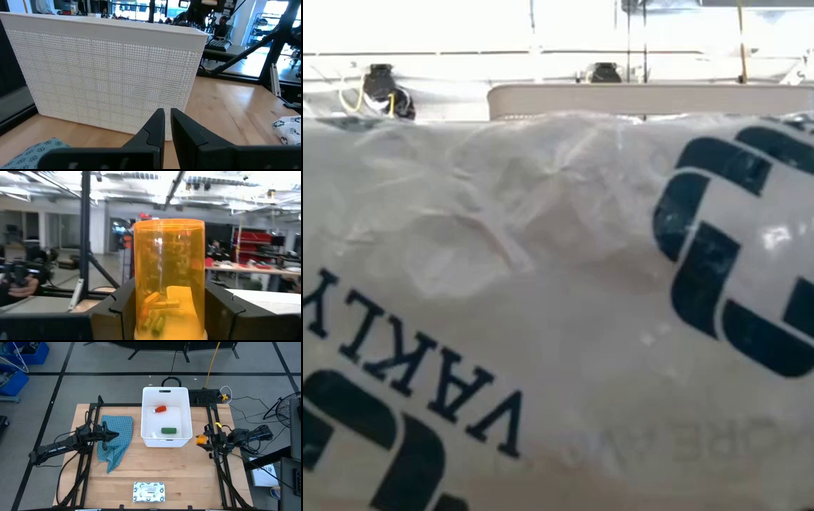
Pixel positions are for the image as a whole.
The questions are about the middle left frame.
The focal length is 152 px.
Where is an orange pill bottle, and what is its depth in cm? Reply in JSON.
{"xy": [169, 274], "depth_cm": 7.6}
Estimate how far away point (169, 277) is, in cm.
7.6
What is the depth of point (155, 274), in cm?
7.7
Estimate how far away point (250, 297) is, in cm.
39.3
